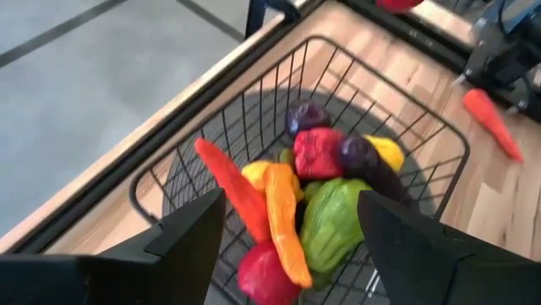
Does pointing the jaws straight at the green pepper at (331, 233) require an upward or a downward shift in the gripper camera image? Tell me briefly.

Down, toward the green pepper at (331, 233).

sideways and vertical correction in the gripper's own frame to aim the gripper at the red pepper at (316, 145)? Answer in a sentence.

It's 3.9 centimeters to the right and 4.0 centimeters down.

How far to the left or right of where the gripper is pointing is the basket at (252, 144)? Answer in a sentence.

My estimate is 4.0 centimeters to the left.

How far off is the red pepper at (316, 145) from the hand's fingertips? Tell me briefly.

About 20.5 centimeters.

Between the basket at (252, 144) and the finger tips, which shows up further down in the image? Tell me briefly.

The finger tips are further down in the image.

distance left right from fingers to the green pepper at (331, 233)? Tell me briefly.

Roughly 4.7 centimeters to the right.

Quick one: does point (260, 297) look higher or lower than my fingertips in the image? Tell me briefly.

In the image, point (260, 297) appears lower than the fingertips.

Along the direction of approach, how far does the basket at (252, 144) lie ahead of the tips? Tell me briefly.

Something like 27.7 centimeters.

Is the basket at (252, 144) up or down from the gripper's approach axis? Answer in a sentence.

In the gripper's own frame, the vertical direction toward the basket at (252, 144) is down.

